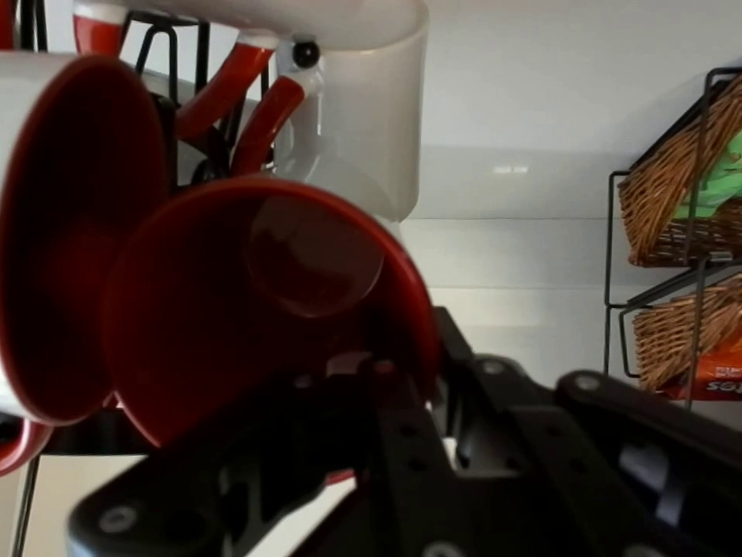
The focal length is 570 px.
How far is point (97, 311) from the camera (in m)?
0.159
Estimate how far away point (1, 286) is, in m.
0.114
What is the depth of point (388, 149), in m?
0.291
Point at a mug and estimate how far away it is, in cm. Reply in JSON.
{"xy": [264, 283], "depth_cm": 22.7}
